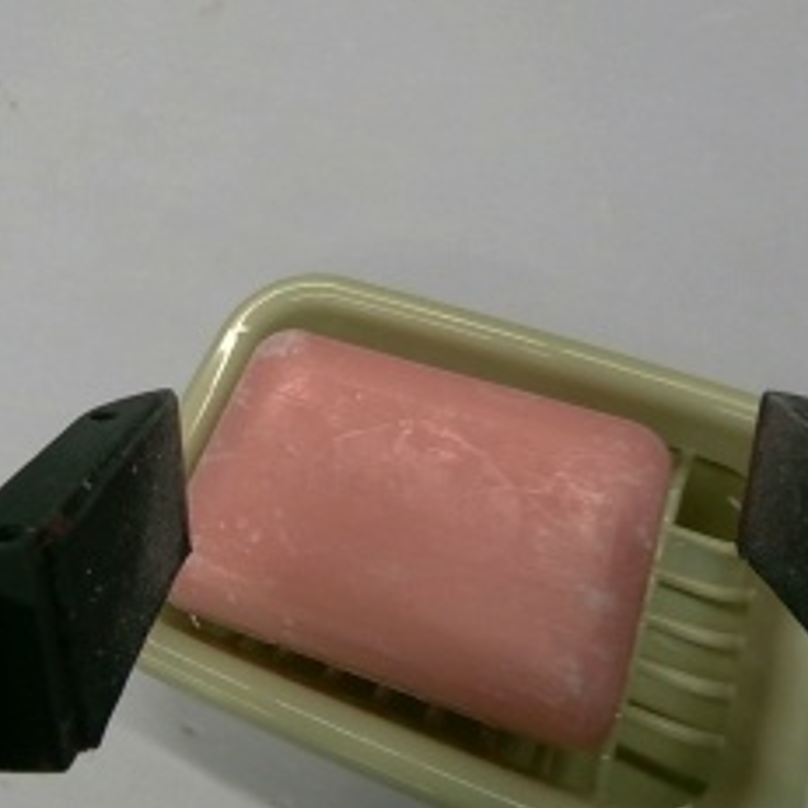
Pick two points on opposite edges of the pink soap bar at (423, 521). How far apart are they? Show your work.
Physical size ≈ 5.2 cm
Opposite edges: (380, 680), (464, 377)
Size in the image = √((464 − 380)² + (680 − 377)²) = 314 px
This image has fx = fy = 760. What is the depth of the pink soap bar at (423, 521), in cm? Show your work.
Depth = focal length × physical size ÷ size in the image = 760 × 5.2 ÷ 314 = 12.6 cm
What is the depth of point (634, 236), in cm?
19.9
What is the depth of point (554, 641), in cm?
11.3
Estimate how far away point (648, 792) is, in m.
0.120
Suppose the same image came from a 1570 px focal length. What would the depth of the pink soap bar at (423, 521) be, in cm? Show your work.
Depth = focal length × physical size ÷ size in the image = 1570 × 5.2 ÷ 314 = 26.0 cm
